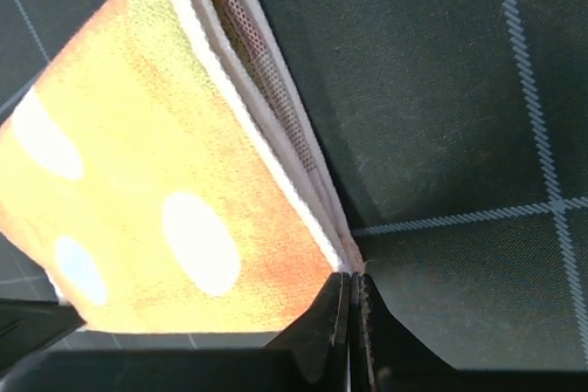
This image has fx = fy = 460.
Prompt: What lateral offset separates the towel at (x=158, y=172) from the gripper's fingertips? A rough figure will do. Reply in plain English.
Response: Lining my fingers up with the towel at (x=158, y=172) takes a sideways move of 7cm left.

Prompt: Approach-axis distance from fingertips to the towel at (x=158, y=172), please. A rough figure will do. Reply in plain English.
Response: Along the gripper's pointing direction, the towel at (x=158, y=172) lies ahead of the fingertips by 5cm.

